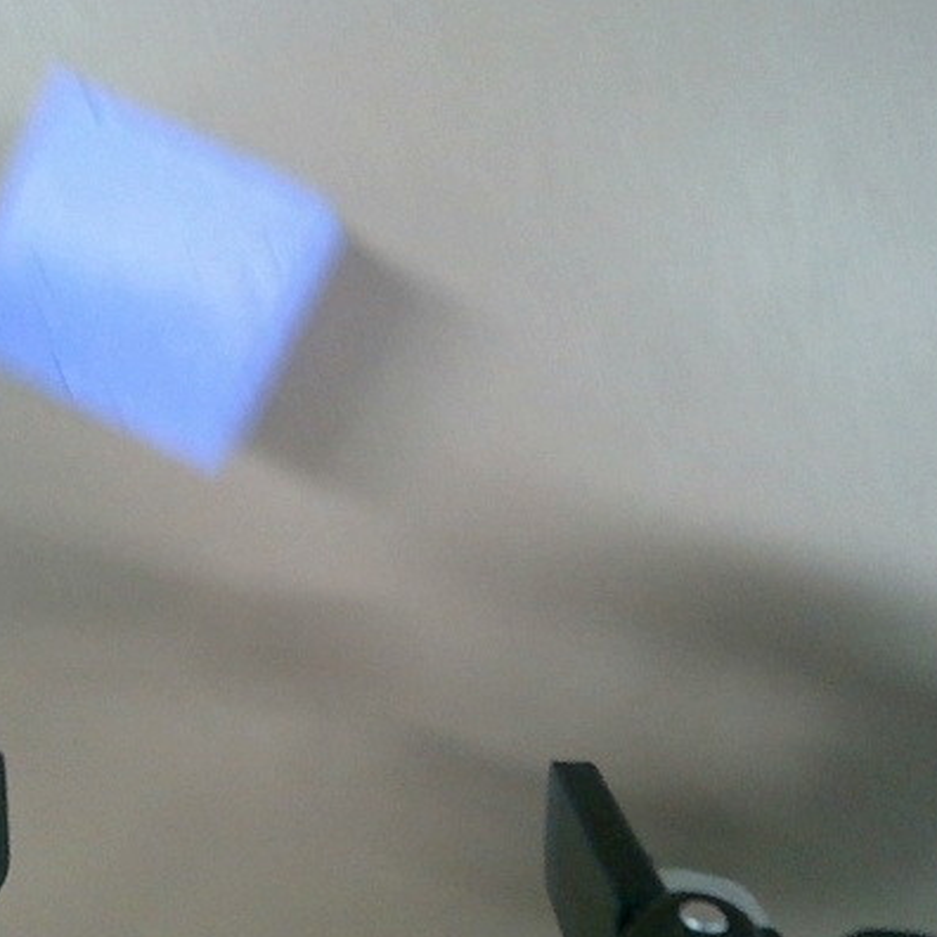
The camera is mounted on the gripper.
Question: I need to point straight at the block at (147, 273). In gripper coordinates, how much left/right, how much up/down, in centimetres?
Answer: 2.7 centimetres to the left, 9.7 centimetres up.

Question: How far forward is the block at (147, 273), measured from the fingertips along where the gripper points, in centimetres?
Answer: 2.8 centimetres.

